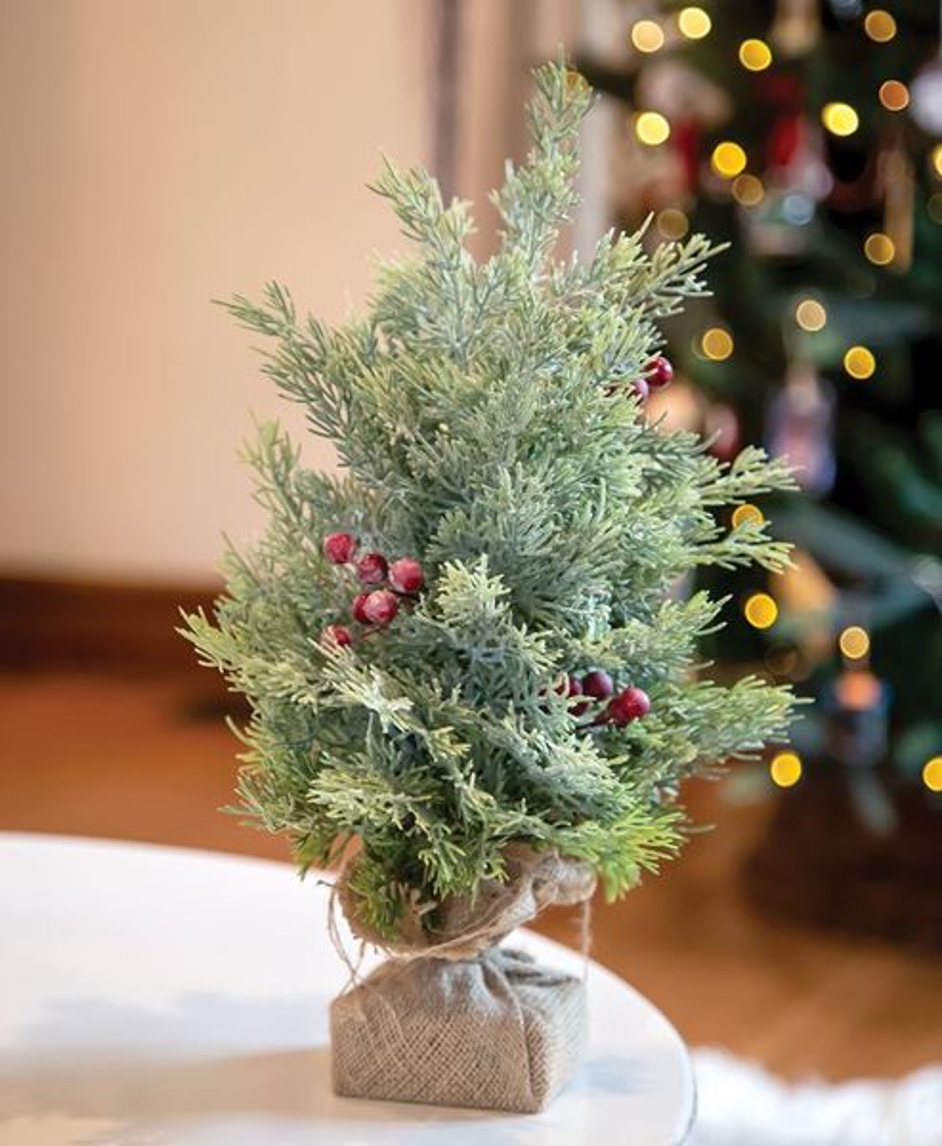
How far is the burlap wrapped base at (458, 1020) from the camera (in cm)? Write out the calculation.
Edge pixels: (330, 1030), (586, 1030)
Actual size ≈ 12.0 cm
Size in pixels = 586 - 330 = 256 px
Focal length ≈ 1920 px
Depth = focal length · actual size / size in pixels = 1920 · 12.0 / 256 = 90.0 cm
